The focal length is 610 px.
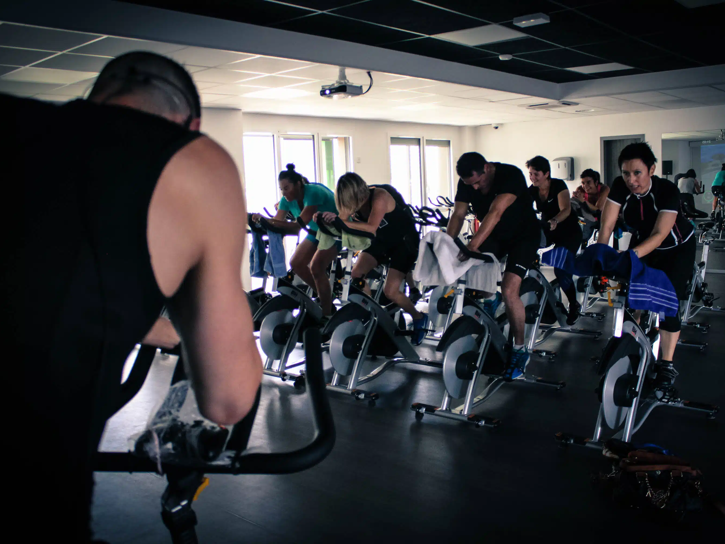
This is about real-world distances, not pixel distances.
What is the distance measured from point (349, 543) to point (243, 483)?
732 millimetres

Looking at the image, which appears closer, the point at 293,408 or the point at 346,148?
the point at 293,408

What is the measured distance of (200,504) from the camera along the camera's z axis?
103 inches

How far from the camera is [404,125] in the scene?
1267 centimetres

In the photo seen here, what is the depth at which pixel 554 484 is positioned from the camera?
2653 millimetres

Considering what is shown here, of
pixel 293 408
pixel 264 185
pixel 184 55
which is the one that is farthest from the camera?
pixel 264 185

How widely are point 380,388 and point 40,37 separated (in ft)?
12.1

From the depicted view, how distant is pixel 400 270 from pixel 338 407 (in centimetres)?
122

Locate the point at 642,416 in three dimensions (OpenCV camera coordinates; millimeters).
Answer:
(1519, 782, 3306)

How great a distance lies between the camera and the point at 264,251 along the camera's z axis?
5.06 meters

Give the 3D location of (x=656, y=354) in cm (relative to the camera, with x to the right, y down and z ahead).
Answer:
(218, 62, 452)

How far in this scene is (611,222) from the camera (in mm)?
3321

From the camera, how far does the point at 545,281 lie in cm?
496

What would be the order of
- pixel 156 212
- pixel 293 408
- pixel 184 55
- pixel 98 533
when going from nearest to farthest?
1. pixel 156 212
2. pixel 98 533
3. pixel 293 408
4. pixel 184 55

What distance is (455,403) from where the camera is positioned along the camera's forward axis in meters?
3.87

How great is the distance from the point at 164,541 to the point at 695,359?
3.91m

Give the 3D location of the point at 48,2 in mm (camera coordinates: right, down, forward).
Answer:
(-2192, -1884, 4328)

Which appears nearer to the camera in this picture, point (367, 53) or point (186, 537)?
point (186, 537)

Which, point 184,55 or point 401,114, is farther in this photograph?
point 401,114

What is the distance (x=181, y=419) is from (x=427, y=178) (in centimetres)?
1320

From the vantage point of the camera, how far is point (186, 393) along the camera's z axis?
0.78m

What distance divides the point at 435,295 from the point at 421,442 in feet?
6.98

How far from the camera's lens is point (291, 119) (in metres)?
10.7
